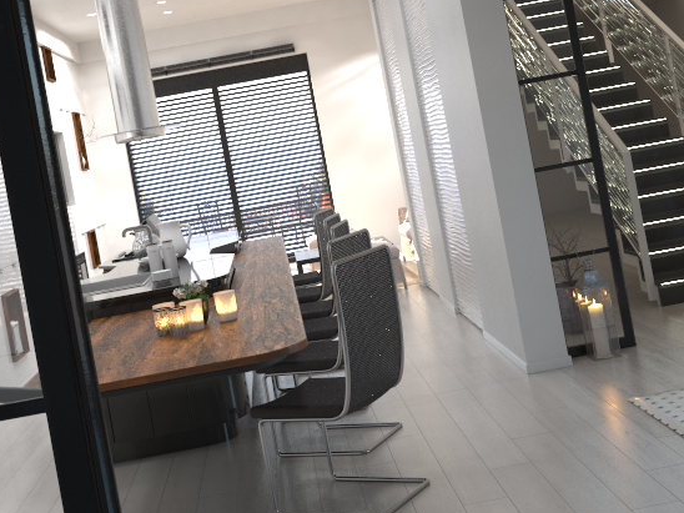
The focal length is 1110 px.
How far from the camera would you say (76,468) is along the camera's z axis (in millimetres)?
2015

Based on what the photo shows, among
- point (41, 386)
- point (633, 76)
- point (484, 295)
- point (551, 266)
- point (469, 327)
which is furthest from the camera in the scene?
point (633, 76)

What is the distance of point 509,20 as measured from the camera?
636 cm

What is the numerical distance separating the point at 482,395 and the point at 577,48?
206 centimetres

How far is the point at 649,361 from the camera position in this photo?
6.17 meters

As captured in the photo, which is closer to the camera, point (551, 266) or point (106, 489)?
point (106, 489)

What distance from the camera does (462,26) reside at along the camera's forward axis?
6.23 meters

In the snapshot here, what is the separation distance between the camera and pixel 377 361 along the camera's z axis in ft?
14.9

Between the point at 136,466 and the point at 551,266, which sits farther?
the point at 551,266

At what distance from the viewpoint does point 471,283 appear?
7.86 m

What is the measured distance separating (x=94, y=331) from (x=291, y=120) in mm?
9657

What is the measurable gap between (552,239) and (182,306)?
8.72 ft

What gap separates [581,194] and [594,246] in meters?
0.31

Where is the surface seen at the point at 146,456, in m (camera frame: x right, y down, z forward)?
(-1.04, 1.05, 5.98)

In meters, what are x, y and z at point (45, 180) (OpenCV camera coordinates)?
(-0.53, -0.14, 1.96)

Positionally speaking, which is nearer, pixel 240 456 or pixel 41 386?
pixel 41 386

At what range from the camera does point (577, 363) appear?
6394 millimetres

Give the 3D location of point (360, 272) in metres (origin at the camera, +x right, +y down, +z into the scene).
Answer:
(0.07, 0.06, 4.46)

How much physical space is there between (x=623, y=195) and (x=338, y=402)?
12.9 ft

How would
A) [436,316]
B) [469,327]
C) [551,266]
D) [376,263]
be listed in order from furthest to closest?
[436,316] > [469,327] > [551,266] > [376,263]

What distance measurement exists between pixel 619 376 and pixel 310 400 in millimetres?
2068

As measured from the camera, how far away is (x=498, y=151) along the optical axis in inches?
245

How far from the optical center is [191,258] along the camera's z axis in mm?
7249
